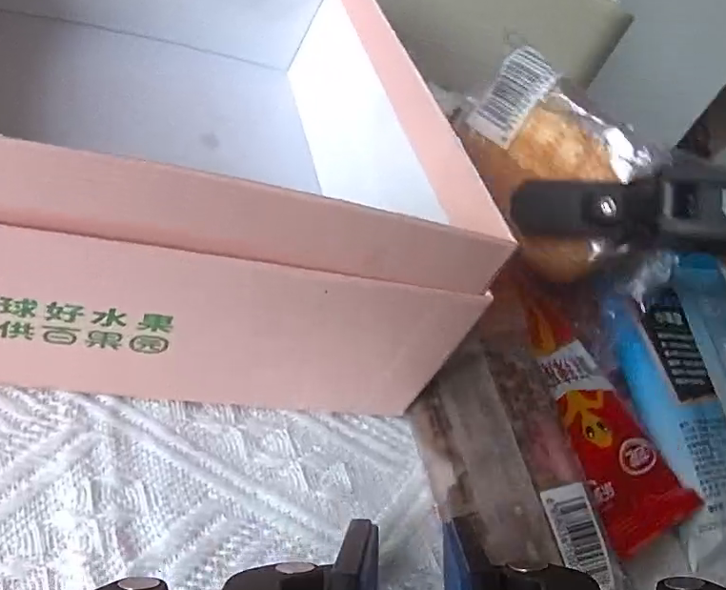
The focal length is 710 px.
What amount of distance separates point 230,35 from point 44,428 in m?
0.20

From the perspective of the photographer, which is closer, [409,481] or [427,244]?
[427,244]

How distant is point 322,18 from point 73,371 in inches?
7.86

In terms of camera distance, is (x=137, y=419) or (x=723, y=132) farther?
(x=723, y=132)

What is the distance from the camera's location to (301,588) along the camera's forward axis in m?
0.10

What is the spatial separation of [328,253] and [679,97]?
1.13 metres

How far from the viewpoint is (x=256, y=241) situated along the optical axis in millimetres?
143

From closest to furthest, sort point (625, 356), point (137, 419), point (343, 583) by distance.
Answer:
point (343, 583), point (137, 419), point (625, 356)

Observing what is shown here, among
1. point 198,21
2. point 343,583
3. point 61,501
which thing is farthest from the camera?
point 198,21

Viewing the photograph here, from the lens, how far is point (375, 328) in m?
0.17

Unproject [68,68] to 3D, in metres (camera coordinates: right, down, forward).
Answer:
(-0.115, -0.090, 0.253)

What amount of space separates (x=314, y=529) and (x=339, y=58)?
182 millimetres

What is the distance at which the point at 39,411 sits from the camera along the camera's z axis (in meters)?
0.15

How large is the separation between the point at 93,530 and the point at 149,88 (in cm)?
18.4

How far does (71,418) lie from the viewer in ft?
0.52

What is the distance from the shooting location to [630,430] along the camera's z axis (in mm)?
218

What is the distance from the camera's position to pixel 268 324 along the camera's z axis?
6.35 inches

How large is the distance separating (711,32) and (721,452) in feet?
3.27

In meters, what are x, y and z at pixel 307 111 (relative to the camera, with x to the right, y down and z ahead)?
(-0.024, -0.077, 0.292)

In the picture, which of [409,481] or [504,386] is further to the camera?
[504,386]

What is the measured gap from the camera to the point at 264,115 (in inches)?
11.33

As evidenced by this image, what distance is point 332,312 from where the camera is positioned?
16.4 cm

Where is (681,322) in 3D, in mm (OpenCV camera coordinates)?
(129, 9, 269)
